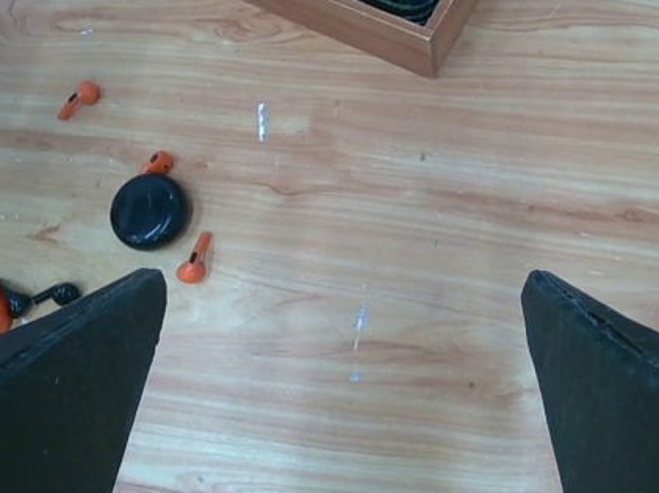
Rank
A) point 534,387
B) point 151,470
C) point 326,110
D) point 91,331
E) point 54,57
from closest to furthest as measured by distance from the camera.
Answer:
point 91,331 < point 534,387 < point 151,470 < point 326,110 < point 54,57

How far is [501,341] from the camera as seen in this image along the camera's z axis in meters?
0.335

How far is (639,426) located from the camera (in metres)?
0.089

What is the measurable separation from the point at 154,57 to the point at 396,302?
240 millimetres

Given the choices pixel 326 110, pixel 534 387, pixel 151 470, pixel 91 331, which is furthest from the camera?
pixel 326 110

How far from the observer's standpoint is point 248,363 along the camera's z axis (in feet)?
1.188

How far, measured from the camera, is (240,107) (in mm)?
400

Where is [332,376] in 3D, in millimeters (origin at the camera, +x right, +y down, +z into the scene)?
(2, 73, 351)

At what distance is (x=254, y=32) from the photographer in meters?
0.411

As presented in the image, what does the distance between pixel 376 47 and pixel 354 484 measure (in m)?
0.257

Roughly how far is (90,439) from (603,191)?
0.309 m

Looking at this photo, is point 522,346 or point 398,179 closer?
point 522,346

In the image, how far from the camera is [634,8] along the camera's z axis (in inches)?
14.15

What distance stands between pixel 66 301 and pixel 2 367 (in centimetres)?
31.7

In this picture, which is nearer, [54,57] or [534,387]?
[534,387]

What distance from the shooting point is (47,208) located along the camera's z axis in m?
0.413

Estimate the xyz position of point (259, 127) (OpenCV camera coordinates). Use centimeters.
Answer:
(-4.5, -7.7, 39.4)

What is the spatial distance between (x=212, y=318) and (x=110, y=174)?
0.403 ft

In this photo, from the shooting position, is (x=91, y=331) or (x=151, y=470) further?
(x=151, y=470)

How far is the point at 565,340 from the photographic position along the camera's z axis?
0.395ft

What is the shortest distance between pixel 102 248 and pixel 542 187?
0.905ft

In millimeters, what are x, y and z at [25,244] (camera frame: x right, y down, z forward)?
(-198, -1, 410)

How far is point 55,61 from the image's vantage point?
17.27 inches
